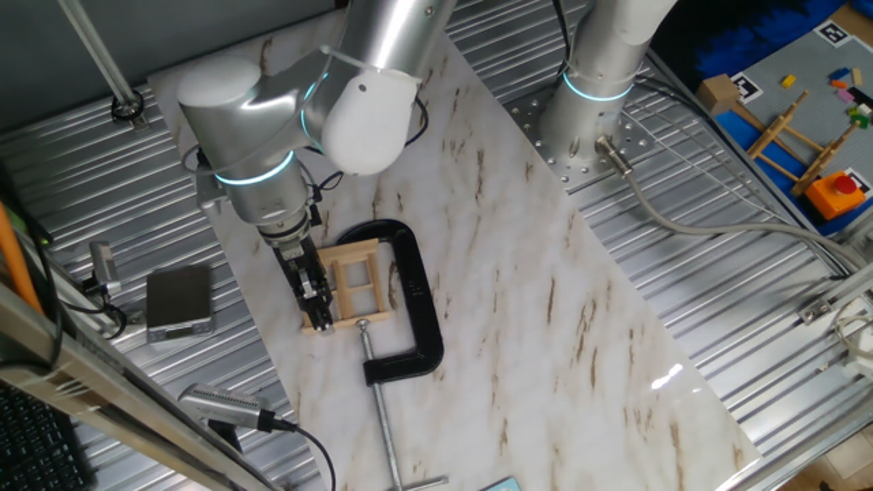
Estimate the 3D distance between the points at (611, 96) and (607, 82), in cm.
3.8
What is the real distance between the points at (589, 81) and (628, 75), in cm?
6.1
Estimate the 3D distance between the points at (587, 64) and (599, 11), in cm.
9.8
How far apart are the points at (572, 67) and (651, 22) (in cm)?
15.8
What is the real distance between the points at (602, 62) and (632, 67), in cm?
5.6
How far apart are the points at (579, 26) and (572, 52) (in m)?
0.045
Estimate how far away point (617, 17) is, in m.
0.914
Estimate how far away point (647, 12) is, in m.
0.906
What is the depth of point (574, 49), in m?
1.034
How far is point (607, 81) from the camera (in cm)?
103.6
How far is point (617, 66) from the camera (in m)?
1.006
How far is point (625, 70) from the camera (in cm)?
101.8
